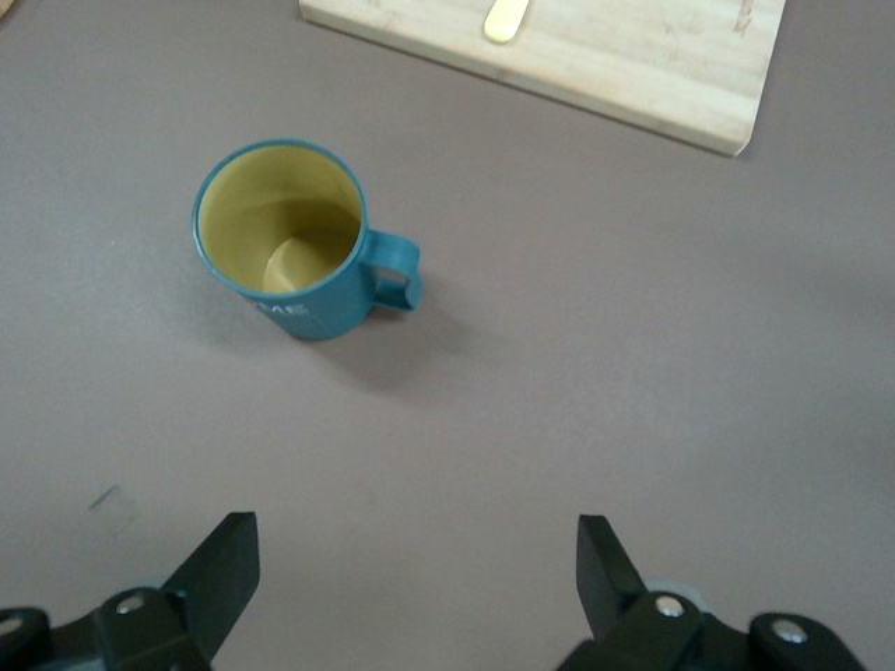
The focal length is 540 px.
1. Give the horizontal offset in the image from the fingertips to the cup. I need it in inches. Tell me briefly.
3.8 inches to the left, more or less.
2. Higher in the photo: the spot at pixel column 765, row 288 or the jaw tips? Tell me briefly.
The spot at pixel column 765, row 288 is higher in the photo.
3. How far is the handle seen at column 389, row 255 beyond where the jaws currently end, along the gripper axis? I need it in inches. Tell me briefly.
4.4 inches more.
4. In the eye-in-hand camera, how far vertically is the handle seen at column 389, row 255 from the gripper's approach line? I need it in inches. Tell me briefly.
Target offset 3.8 inches up.
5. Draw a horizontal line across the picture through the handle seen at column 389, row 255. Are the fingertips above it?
No.
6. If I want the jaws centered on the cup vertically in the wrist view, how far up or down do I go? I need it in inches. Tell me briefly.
4.5 inches up in the wrist view.
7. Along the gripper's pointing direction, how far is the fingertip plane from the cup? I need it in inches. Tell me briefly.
7.5 inches forward.
